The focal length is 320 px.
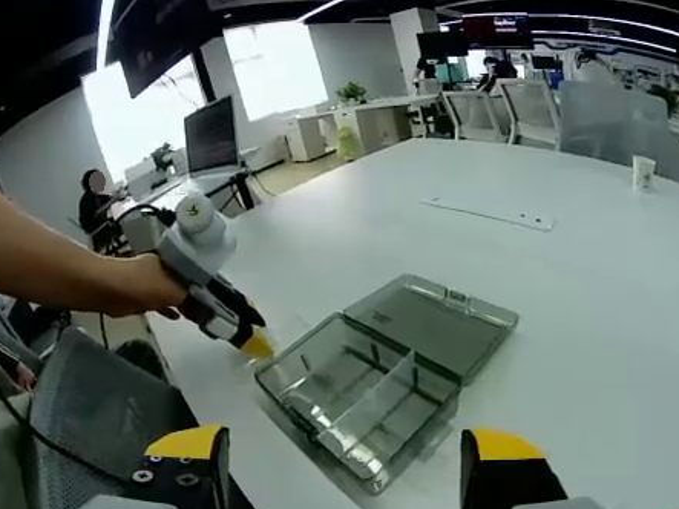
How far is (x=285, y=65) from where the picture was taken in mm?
4626

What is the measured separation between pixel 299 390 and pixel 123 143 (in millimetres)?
4427

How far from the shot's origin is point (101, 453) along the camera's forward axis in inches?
7.34

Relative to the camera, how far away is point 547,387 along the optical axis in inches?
9.63

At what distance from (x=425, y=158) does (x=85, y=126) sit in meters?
4.298

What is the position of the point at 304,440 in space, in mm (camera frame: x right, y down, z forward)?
(-33, 174, 265)

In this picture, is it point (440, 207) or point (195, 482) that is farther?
point (440, 207)

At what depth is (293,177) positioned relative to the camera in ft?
13.445

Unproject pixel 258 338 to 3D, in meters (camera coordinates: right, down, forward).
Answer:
(-0.092, 0.094, 0.349)

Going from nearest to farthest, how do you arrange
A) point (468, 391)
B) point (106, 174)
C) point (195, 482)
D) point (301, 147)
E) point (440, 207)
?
point (195, 482), point (468, 391), point (440, 207), point (106, 174), point (301, 147)

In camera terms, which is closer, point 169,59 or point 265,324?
point 265,324

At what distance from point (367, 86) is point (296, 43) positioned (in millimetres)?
1588

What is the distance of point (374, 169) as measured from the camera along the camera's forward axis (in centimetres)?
99.6

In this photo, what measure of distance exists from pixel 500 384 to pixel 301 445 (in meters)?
0.201

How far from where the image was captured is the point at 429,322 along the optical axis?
34.2 centimetres

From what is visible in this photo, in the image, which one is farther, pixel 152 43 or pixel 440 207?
pixel 152 43

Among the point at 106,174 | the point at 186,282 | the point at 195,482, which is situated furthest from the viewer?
the point at 106,174

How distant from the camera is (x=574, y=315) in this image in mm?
310

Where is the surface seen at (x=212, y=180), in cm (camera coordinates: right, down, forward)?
(-39.8, -24.2, 94.7)

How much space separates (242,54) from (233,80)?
481 millimetres

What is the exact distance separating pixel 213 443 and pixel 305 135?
489.7cm

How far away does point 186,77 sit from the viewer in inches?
141.12

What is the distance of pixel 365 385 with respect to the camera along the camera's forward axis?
1.016 feet
